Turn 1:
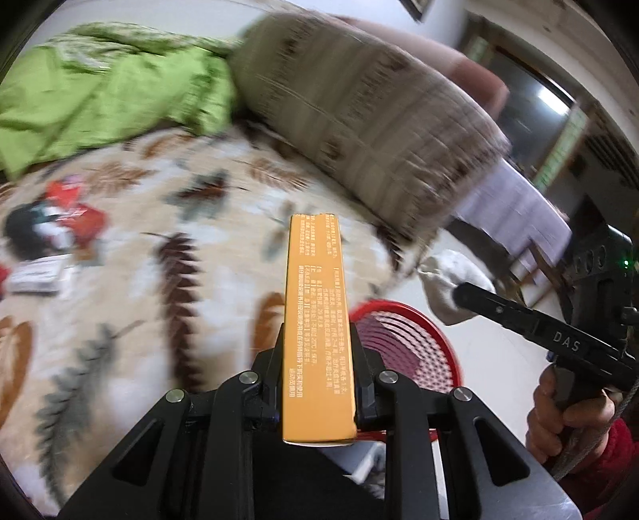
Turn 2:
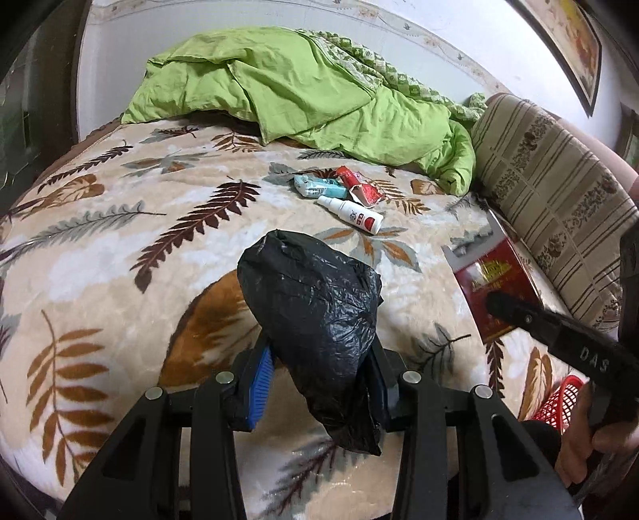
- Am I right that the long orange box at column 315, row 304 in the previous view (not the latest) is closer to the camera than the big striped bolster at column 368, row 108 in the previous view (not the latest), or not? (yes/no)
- yes
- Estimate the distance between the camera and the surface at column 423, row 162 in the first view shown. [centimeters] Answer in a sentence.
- It's about 39.2 centimetres away.
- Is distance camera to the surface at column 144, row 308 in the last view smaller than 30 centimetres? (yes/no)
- yes
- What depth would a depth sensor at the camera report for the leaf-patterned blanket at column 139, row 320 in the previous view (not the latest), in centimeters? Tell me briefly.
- Roughly 19.8 centimetres from the viewpoint.
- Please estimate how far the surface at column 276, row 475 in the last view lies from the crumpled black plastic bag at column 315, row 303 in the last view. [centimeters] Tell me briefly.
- Estimated: 12.3 centimetres.
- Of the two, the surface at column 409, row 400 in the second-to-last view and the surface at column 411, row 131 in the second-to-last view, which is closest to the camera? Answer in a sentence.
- The closer one is the surface at column 409, row 400 in the second-to-last view.
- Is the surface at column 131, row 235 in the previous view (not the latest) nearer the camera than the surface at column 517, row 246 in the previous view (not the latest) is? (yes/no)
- yes
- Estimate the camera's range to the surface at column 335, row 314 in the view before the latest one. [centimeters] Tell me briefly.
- Approximately 8.5 centimetres.
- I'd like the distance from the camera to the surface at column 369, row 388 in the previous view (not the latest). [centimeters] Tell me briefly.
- About 7.2 centimetres.
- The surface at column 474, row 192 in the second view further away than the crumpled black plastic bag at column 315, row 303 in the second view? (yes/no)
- yes
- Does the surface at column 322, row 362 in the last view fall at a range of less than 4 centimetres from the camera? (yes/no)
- no
